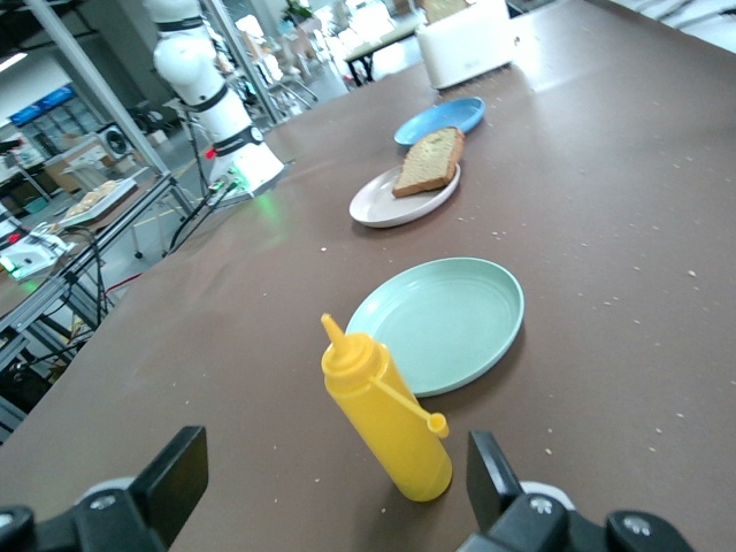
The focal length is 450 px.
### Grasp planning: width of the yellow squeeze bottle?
43 millimeters

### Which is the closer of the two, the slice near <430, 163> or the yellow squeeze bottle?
the yellow squeeze bottle

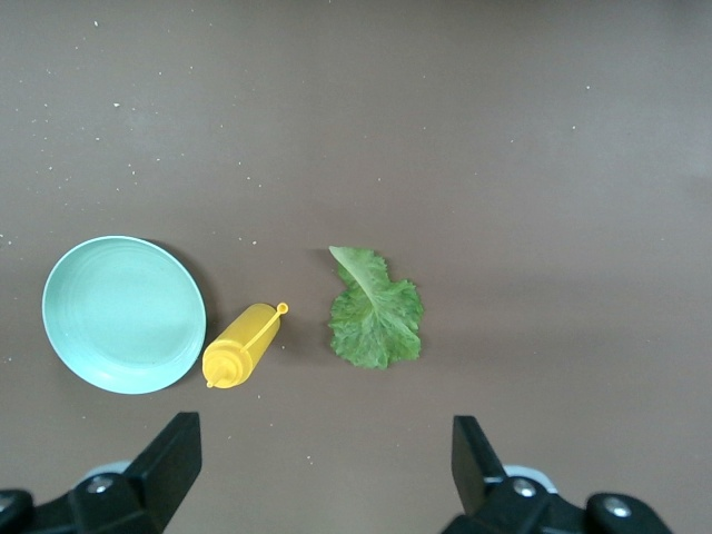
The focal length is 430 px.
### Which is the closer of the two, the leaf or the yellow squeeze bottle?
the yellow squeeze bottle

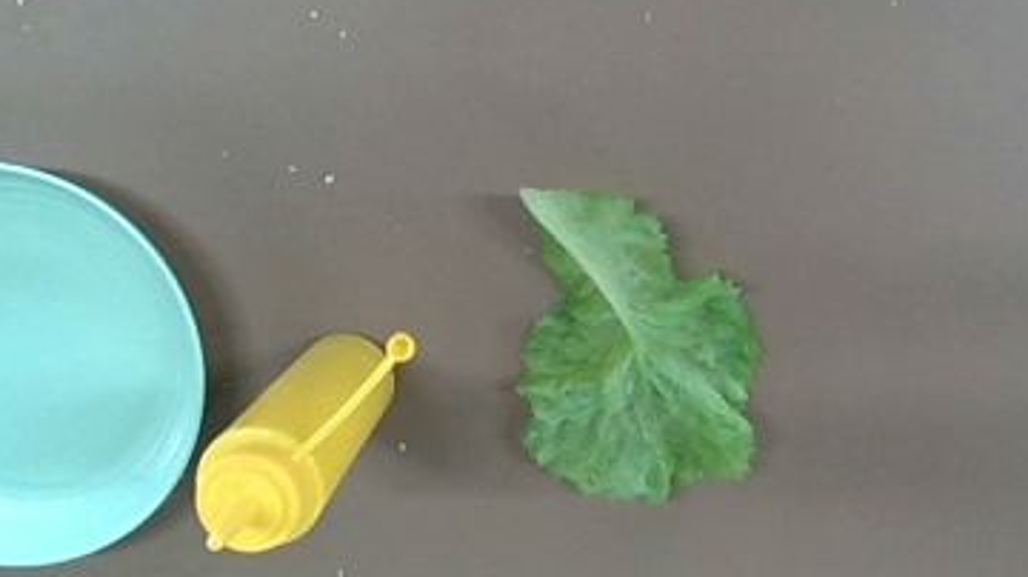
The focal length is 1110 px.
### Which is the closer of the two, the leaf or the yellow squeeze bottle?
the yellow squeeze bottle

